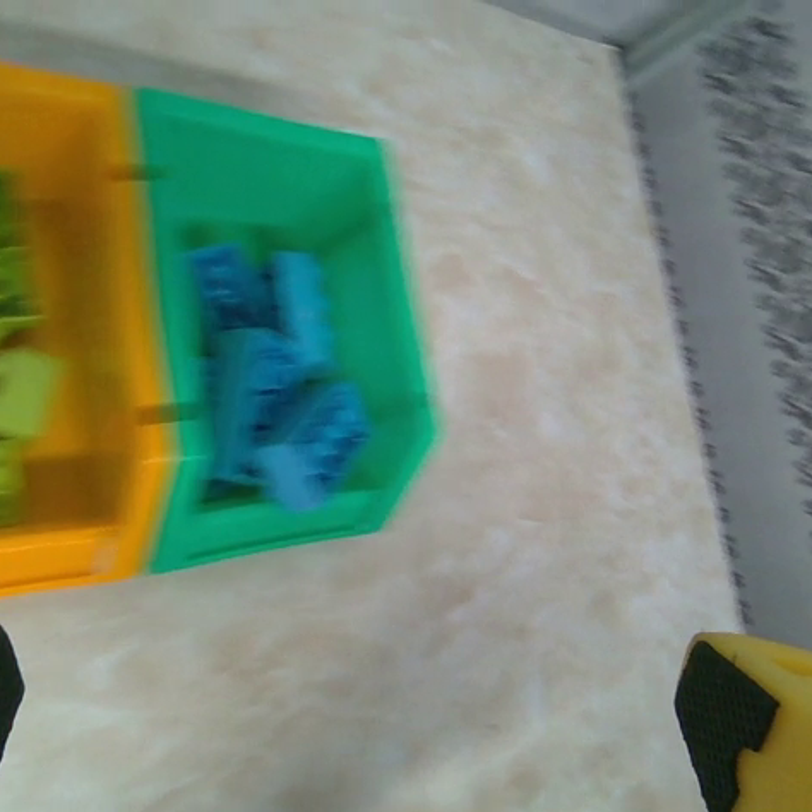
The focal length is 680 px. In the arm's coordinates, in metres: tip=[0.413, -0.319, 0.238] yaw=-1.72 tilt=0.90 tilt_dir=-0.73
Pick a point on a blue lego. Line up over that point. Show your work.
Blue lego: pixel (304, 463)
Spot straight below the gripper: (30, 615)
Error right in the image ≈ 0.085 m
Error up in the image ≈ 0.060 m
Image right, in the arm's axes = (cos(yaw), sin(yaw)) = (cos(-1.72), sin(-1.72)) = (-0.149, -0.989)
Image up, in the arm's axes = (-sin(yaw), cos(yaw)) = (0.989, -0.149)
Move = error right × image right + error up × image up = 0.085 × (-0.149, -0.989) + 0.060 × (0.989, -0.149) = (0.047, -0.093) m
New position = tip + move = (0.413, -0.319) + (0.047, -0.093) = (0.460, -0.412) m
Distance to move = √(0.047² + (-0.093)²) = 0.104 m
Lined up before the move (within 0.02 m)? 0.104 ≥ 0.02, so no
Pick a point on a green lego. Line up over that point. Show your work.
Green lego: pixel (21, 376)
Spot straight below the gripper: (30, 615)
Error right in the image ≈ -0.019 m
Error up in the image ≈ 0.087 m
Image right, in the arm's axes = (cos(yaw), sin(yaw)) = (cos(-1.72), sin(-1.72)) = (-0.149, -0.989)
Image up, in the arm's axes = (-sin(yaw), cos(yaw)) = (0.989, -0.149)
Move = error right × image right + error up × image up = -0.019 × (-0.149, -0.989) + 0.087 × (0.989, -0.149) = (0.089, 0.006) m
New position = tip + move = (0.413, -0.319) + (0.089, 0.006) = (0.502, -0.313) m
Distance to move = √(0.089² + 0.006²) = 0.089 m
Lined up before the move (within 0.02 m)? 0.089 ≥ 0.02, so no
